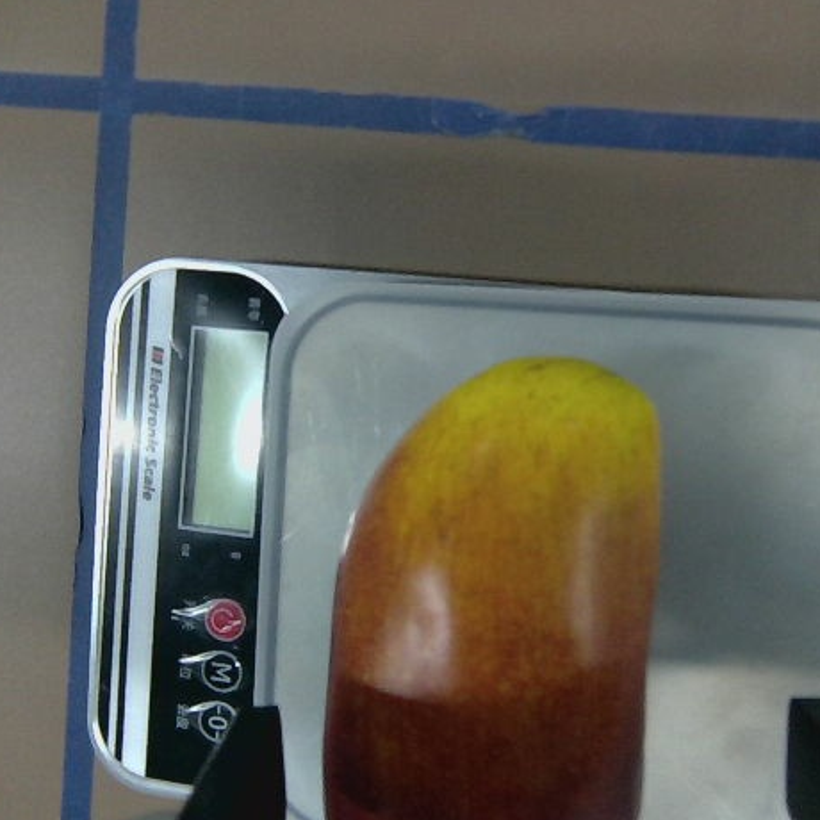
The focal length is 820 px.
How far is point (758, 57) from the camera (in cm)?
21.7
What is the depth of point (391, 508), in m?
0.162
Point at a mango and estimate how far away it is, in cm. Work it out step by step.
Location: (498, 576)
Edge pixels: (336, 595), (650, 616)
Apparent size = sqrt((650 - 336)^2 + (616 - 595)^2) = 315 px
Physical size ≈ 6.4 cm
Distance = focal length * physical size / apparent size = 820 * 6.4 / 315 = 16.7 cm
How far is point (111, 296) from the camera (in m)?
0.244
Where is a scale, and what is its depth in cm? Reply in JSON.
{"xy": [264, 385], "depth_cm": 21.9}
